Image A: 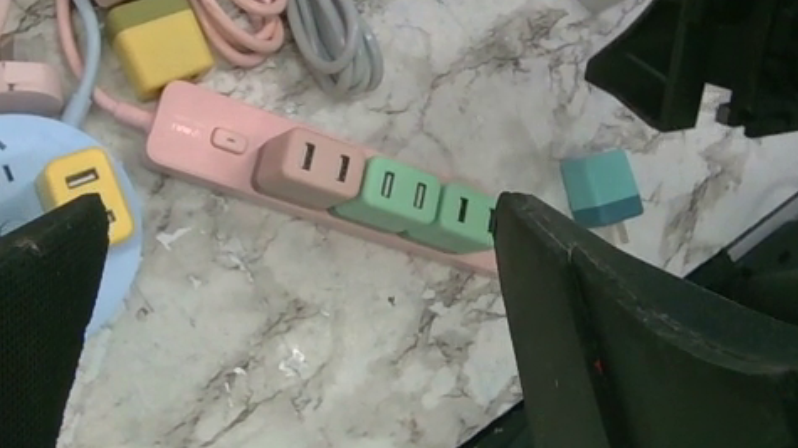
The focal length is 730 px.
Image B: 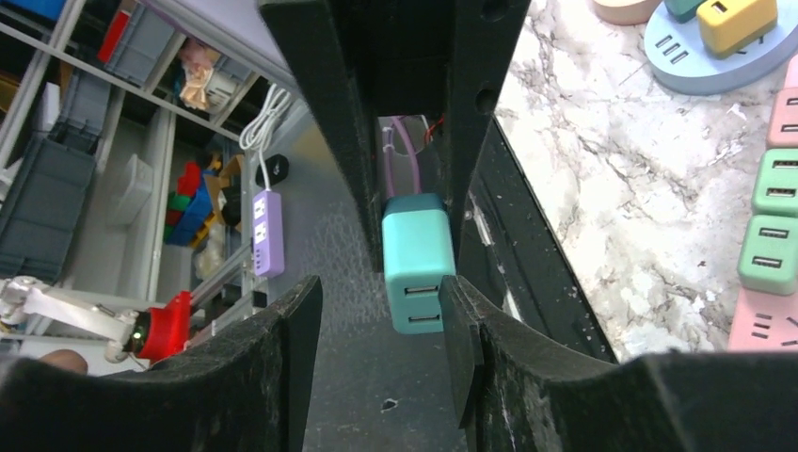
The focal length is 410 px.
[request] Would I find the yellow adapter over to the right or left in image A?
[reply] left
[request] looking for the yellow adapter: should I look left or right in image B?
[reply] right
